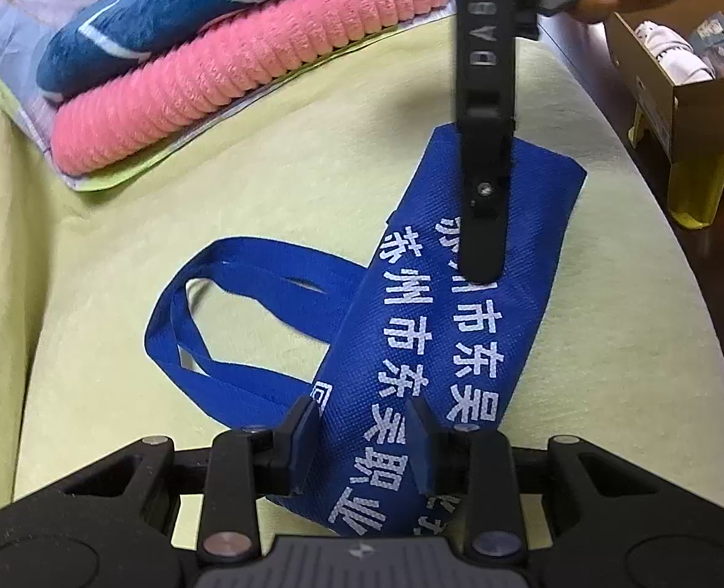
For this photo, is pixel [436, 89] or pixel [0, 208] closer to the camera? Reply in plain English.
Pixel [436, 89].

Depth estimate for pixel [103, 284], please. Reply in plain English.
0.396 m, roughly.

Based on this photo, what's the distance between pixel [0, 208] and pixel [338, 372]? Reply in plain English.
Around 0.475 m, point to point.

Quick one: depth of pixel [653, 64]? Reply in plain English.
Approximately 0.377 m.

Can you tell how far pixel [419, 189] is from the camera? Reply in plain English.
I'd estimate 0.196 m.

